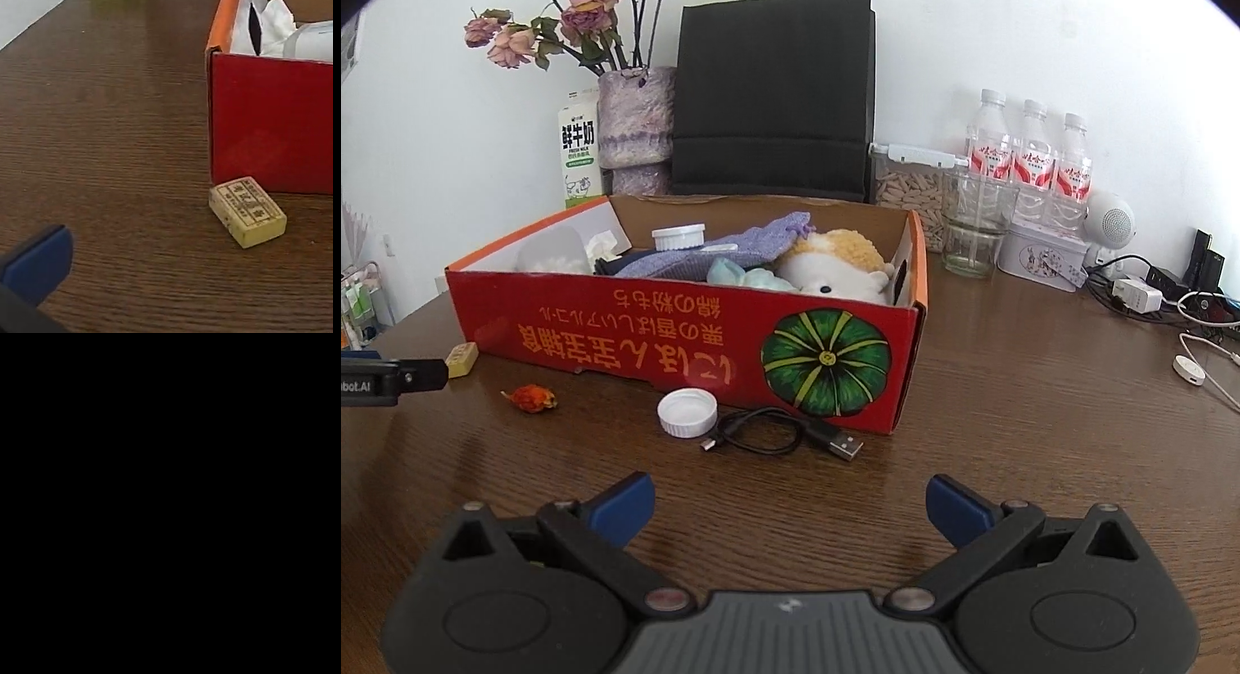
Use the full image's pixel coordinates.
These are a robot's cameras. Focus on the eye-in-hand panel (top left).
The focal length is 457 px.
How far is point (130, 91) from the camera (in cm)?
30.7
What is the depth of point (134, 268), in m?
0.177
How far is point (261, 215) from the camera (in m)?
0.187
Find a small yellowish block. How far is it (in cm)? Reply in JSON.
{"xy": [249, 212], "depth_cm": 18.9}
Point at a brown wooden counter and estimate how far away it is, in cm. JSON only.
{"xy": [76, 97], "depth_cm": 29.9}
